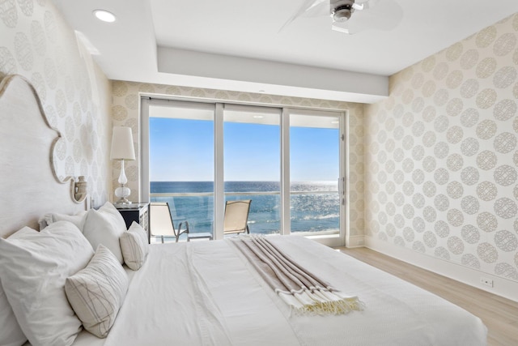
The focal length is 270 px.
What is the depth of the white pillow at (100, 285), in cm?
106.9
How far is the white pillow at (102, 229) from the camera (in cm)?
171.3
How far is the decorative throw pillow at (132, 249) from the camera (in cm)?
177.6
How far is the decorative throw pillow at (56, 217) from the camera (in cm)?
162.3
